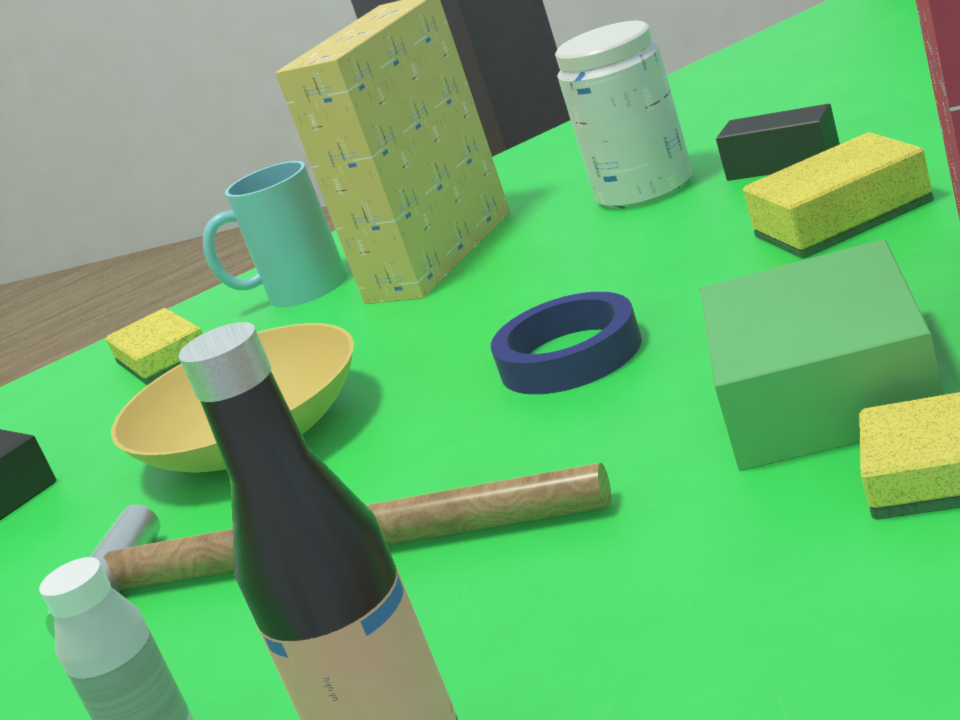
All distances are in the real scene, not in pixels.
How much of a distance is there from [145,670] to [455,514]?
19.6 cm

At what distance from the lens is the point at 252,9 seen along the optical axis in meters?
3.958

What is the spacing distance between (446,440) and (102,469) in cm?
29.3

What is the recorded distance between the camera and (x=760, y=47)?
1528 mm

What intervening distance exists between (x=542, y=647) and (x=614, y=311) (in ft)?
1.101

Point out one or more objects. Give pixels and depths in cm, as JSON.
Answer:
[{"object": "box", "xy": [775, 140], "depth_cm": 116.9}]

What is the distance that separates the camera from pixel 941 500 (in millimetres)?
704

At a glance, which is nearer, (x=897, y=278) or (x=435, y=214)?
(x=897, y=278)

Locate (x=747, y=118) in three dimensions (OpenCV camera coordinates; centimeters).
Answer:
(22.0, -19.8, 120.7)

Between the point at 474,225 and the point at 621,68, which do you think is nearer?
the point at 621,68

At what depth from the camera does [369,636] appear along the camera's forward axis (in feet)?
1.866

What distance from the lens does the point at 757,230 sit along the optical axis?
42.32 inches

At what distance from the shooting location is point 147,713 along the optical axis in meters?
0.705

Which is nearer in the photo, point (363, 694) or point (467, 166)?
point (363, 694)

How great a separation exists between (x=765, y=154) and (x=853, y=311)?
0.403 metres

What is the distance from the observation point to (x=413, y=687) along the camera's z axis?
1.924 ft

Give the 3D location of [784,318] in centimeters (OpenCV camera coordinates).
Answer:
(17.0, -2.3, 82.0)

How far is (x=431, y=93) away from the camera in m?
1.211
